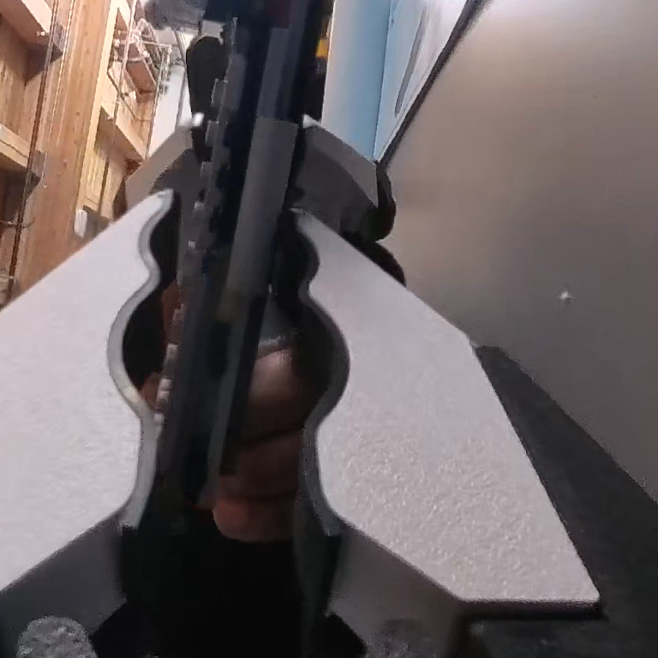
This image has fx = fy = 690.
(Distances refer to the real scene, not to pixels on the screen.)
Measured point to point, the spot at (415, 414) and the spot at (534, 462) are 1.4 centimeters apart.
The distance between the lens and the spot at (534, 462) is 8.5 centimeters.
The range from the camera to the spot at (529, 565) is 7.4 centimeters.
For the spot at (415, 414) versus the spot at (188, 176), closer to the camera is the spot at (415, 414).
The real-world distance between the spot at (529, 565) and the spot at (453, 517) is approximately 0.8 centimeters.
Measured from the camera, the spot at (453, 517) is 7.7 centimeters away.
